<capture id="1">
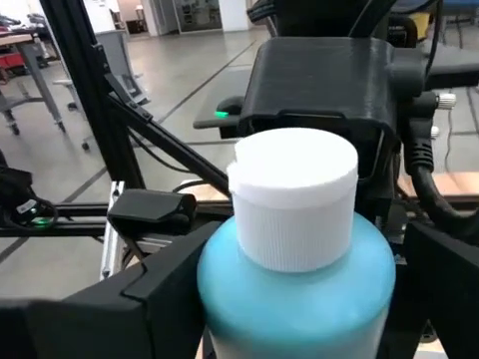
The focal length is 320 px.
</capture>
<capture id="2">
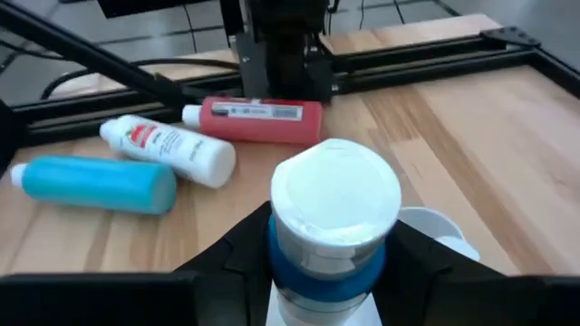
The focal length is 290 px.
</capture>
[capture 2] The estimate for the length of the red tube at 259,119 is 13.9 centimetres.
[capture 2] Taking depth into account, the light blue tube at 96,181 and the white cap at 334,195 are 28.7 centimetres apart.
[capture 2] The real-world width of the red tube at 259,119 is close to 4.7 centimetres.
